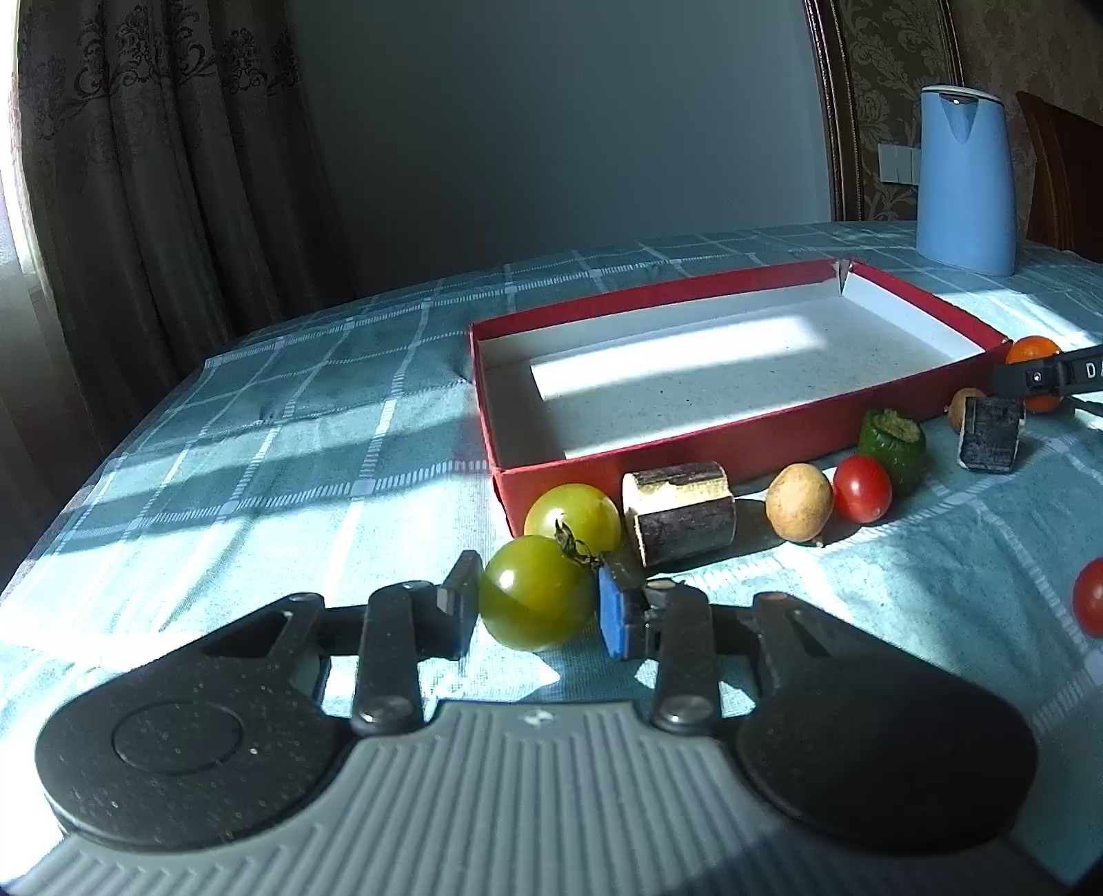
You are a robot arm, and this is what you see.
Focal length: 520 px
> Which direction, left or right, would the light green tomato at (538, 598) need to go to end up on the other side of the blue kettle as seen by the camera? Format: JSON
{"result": "right"}
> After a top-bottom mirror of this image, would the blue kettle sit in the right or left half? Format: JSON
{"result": "right"}
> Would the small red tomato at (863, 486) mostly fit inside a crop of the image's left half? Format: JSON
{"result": "no"}
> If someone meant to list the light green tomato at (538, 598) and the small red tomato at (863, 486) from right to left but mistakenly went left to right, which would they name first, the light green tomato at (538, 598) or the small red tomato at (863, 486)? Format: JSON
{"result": "the light green tomato"}
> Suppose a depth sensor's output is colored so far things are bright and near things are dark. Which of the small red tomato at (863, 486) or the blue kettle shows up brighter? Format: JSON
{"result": "the blue kettle"}
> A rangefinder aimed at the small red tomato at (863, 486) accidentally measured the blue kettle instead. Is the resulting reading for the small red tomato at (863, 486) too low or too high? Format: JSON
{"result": "too high"}
